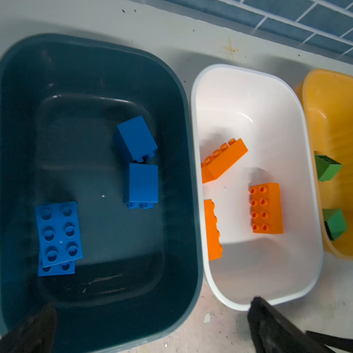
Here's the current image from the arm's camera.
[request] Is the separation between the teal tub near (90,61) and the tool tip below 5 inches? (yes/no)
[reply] no
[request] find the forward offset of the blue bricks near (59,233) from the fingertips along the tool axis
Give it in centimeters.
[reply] 7.7 centimeters
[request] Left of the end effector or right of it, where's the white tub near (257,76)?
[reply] right
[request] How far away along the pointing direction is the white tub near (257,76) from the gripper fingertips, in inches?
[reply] 8.1 inches
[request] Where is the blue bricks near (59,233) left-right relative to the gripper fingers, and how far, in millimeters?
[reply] left 77 millimeters
